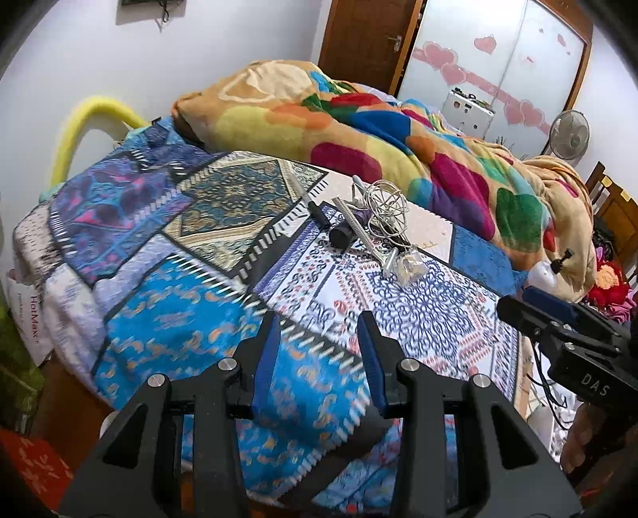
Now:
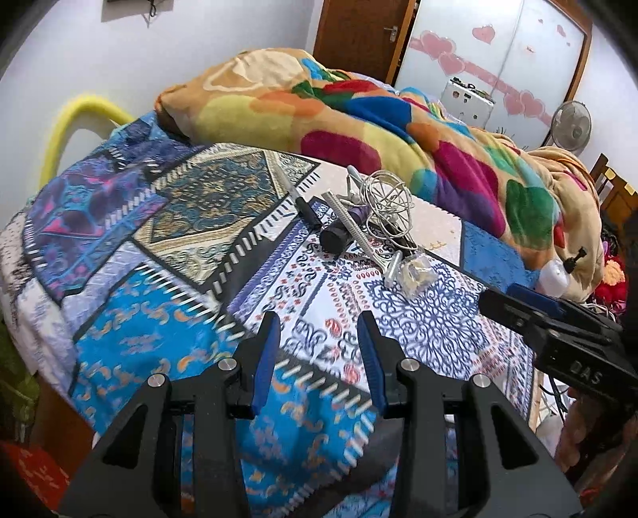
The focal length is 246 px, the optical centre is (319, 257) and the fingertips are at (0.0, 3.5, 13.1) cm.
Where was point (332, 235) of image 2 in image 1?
[340, 233]
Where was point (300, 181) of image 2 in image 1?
[311, 187]
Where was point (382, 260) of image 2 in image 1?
[381, 255]
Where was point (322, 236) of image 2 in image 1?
[331, 234]
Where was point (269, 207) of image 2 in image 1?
[285, 209]
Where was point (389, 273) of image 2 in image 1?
[387, 266]
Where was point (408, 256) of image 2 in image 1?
[402, 251]
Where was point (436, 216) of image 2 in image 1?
[430, 221]
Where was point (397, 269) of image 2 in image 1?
[393, 263]
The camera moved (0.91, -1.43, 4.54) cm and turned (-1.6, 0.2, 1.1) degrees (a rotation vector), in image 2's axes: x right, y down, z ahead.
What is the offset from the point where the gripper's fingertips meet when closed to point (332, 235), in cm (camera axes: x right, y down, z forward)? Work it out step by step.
In image 1: (340, 233)
Lens distortion: small
Without the rotation = (340, 233) rotated by (1.6, -0.2, -1.1) degrees = (339, 226)
Shift in y = 226 − 235 = -9 px, too small to triangulate
Estimated depth ≈ 22.0 cm
Right of the camera = (x − centre x) × depth ÷ focal length = (332 − 319) × 22.0 ÷ 246 = 1.2 cm
Down from the camera = (y − centre y) × depth ÷ focal length = (235 − 257) × 22.0 ÷ 246 = -2.0 cm
Offset = (right, down, depth) − fingertips = (1.2, -2.0, 22.0) − (0.0, 3.5, 13.1) = (1.2, -5.5, 8.9) cm
Between the fingers? no
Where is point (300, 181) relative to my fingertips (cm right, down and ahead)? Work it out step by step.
In image 1: (311, 187)
Lens distortion: small
Without the rotation = (311, 187) rotated by (1.6, -0.2, -1.1) degrees = (309, 180)
Shift in x = 309 − 300 = 9 px, too small to triangulate
Estimated depth ≈ 30.6 cm
Right of the camera ≈ -2.5 cm
Down from the camera ≈ -9.8 cm
Offset = (right, down, depth) − fingertips = (-2.5, -9.8, 30.6) − (0.0, 3.5, 13.1) = (-2.5, -13.3, 17.5) cm
Between the fingers? no
